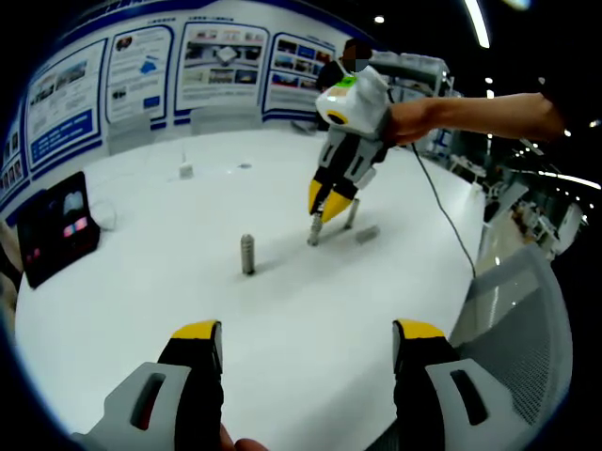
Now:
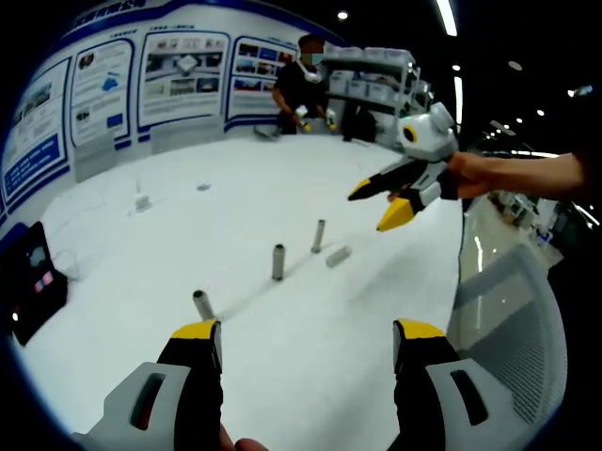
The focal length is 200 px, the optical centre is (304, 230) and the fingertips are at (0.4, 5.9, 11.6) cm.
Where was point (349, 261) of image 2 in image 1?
[377, 240]
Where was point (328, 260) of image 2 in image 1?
[358, 237]
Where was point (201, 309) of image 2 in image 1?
[243, 256]
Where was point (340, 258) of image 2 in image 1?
[369, 237]
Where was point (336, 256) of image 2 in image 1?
[365, 234]
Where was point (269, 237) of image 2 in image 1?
[302, 212]
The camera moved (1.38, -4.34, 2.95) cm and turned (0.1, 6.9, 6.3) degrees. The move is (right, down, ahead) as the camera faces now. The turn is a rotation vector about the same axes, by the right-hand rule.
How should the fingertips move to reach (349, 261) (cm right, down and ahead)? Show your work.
Match in image 1: (377, 240)
Lens distortion: small
Without the rotation = (377, 240) rotated by (-0.1, -6.9, -6.3) degrees = (351, 233)
Shift in y = 233 − 261 = -28 px
Pixels from centre = 233 − 230 = 3 px
Depth = (focal length × move down − pixels from centre × move ahead) / shift = (200 × (-4.34) − 3 × 2.95) / (-28) = (-868 − 8.85) / (-28) = -876.85 / (-28) = 31.3 cm
Right of the camera ≈ 7.3 cm
Down from the camera ≈ 5.0 cm
Offset = (right, down, depth) − fingertips = (7.3, 5.0, 31.3) − (0.4, 5.9, 11.6) = (6.9, -0.9, 19.7) cm
Is that point where the fingertips would close? no
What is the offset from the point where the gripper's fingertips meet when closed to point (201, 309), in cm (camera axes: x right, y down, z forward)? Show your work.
Match in image 1: (243, 256)
Lens distortion: too large to triangulate
Depth by eye ≈ 16.9 cm
Right of the camera ≈ -10.2 cm
Down from the camera ≈ 7.9 cm
Offset = (right, down, depth) − fingertips = (-10.2, 7.9, 16.9) − (0.4, 5.9, 11.6) = (-10.6, 2.0, 5.3) cm
Is that point where the fingertips would close? no
